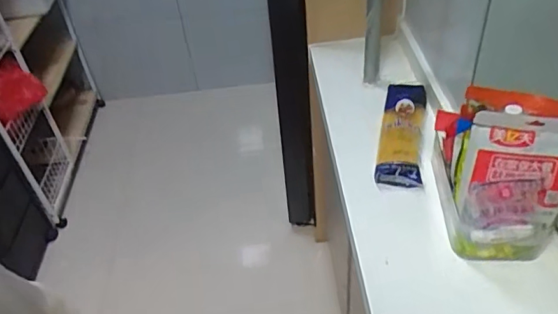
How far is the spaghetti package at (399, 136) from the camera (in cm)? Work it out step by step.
Opposite edges: (402, 84), (398, 188)
Physical size ≈ 20.2 cm
Size in the image = sqrt((402 - 398)^2 + (188 - 84)^2) = 104 px
Focal length ≈ 500 px
Distance = focal length * physical size / size in the image = 500 * 20.2 / 104 = 97.1 cm
